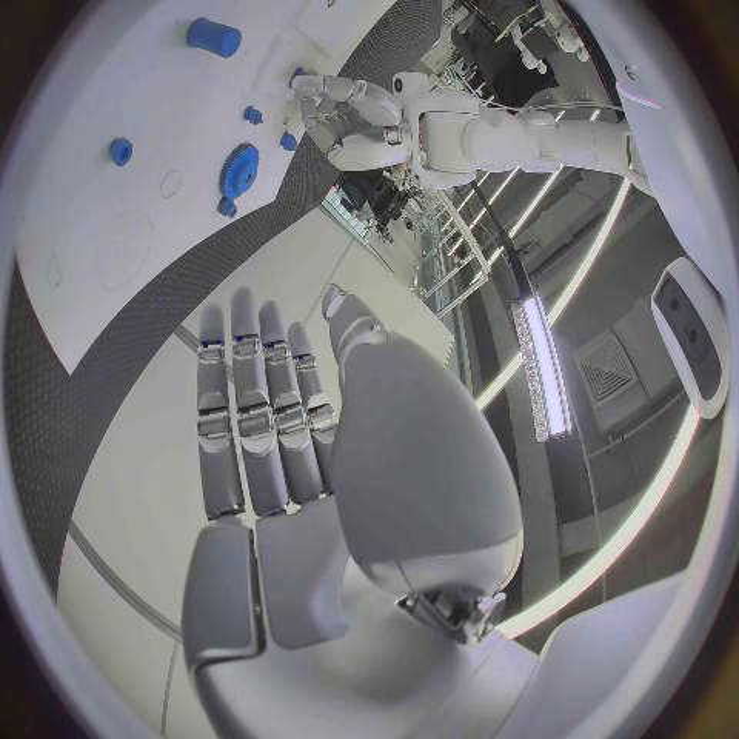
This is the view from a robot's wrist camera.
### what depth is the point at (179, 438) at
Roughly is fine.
About 76 centimetres.

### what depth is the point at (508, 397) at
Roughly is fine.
About 233 centimetres.

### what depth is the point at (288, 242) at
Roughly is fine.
About 125 centimetres.

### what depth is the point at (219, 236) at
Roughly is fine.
About 27 centimetres.

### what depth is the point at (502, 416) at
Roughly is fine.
About 232 centimetres.

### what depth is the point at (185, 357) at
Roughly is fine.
About 76 centimetres.

